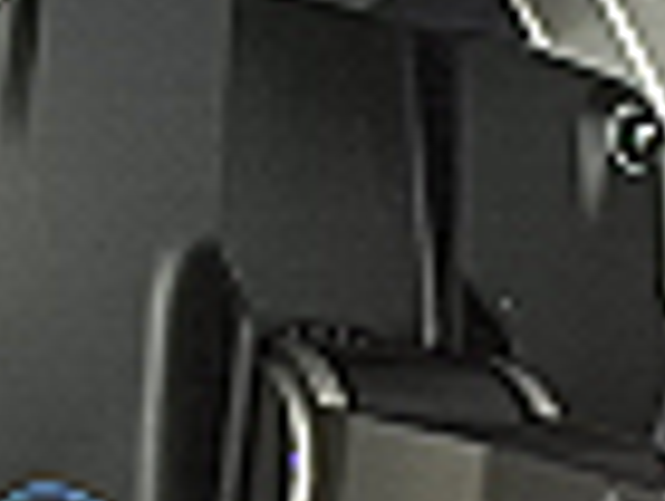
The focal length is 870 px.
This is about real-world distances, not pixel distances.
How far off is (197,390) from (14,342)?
101 millimetres

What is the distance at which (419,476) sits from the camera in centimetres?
38.0

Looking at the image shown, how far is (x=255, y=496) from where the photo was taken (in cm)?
45.4

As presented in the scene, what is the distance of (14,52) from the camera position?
17.66 inches

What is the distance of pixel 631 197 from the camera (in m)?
0.72

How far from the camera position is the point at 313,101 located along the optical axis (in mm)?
616

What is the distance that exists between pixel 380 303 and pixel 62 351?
0.789 ft

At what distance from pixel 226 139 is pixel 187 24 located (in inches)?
3.34

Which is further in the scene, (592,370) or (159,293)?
(592,370)

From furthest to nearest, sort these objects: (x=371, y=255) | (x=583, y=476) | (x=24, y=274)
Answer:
1. (x=371, y=255)
2. (x=24, y=274)
3. (x=583, y=476)

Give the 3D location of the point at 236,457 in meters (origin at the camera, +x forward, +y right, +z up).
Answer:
(0.455, -0.051, -0.108)

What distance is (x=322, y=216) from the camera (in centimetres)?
59.7

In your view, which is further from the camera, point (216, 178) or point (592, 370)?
point (592, 370)

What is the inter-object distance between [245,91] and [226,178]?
0.07 meters

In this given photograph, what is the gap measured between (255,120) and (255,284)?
11.5cm

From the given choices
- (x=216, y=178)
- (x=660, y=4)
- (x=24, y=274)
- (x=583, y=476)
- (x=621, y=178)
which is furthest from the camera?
(x=660, y=4)

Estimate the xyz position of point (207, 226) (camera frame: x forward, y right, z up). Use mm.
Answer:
(504, -74, 14)

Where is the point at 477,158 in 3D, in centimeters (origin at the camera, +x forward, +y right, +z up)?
(63.5, 10.0, 6.6)

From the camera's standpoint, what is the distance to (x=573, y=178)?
2.260 feet

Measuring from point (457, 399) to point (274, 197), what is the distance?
182 millimetres

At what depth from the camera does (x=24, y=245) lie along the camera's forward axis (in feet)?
1.44

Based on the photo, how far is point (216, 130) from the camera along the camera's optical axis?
0.52 metres

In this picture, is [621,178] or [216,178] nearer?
[216,178]
